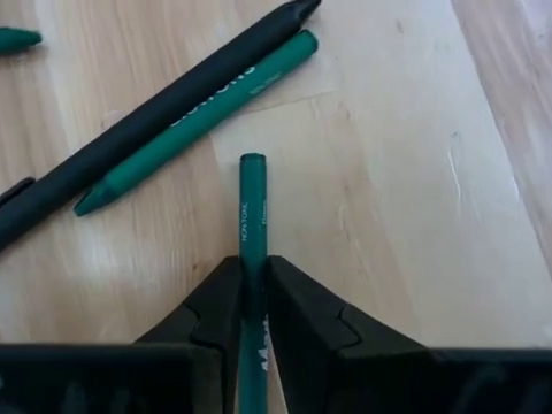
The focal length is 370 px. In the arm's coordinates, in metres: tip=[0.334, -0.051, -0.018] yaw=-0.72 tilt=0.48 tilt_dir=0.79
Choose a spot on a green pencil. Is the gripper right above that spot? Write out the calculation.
Green pencil: at (251, 217)
Where the gripper would land: (257, 275)
Gap right in the picture ~ -0.003 m
Gap up in the picture ~ 0.016 m
Picture right, in the arm's axes = (cos(yaw), sin(yaw)) = (cos(-0.72), sin(-0.72)) = (0.752, -0.659)
Picture up, in the arm's axes = (-sin(yaw), cos(yaw)) = (0.659, 0.752)
Move = gap right * picture right + gap up * picture up = -0.003 * (0.752, -0.659) + 0.016 * (0.659, 0.752) = (0.008, 0.014) m
New position = tip + move = (0.334, -0.051) + (0.008, 0.014) = (0.342, -0.037) m
Distance to move = sqrt(0.008**2 + 0.014**2) = 0.016 m
Lined up (within 0.02 m)? 0.016 < 0.02, so yes
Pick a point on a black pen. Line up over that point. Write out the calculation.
Black pen: at (115, 144)
Where the gripper would land: (257, 275)
Gap right in the picture ~ -0.038 m
Gap up in the picture ~ 0.034 m
Picture right, in the arm's axes = (cos(yaw), sin(yaw)) = (cos(-0.72), sin(-0.72)) = (0.752, -0.659)
Picture up, in the arm's axes = (-sin(yaw), cos(yaw)) = (0.659, 0.752)
Move = gap right * picture right + gap up * picture up = -0.038 * (0.752, -0.659) + 0.034 * (0.659, 0.752) = (-0.006, 0.051) m
New position = tip + move = (0.334, -0.051) + (-0.006, 0.051) = (0.328, 0.000) m
Distance to move = sqrt((-0.006)**2 + 0.051**2) = 0.051 m
Lined up before moving (within 0.02 m)? 0.051 >= 0.02, so no
